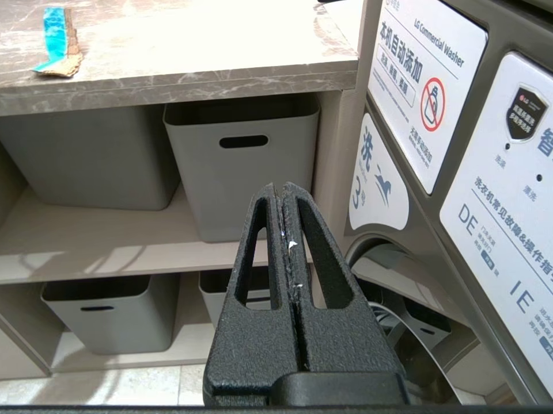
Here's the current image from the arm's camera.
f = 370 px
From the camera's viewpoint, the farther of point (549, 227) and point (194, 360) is point (194, 360).
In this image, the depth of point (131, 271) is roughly 73.3 centimetres.
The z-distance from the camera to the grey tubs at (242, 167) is 63.7 centimetres.
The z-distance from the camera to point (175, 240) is 78.5 centimetres.
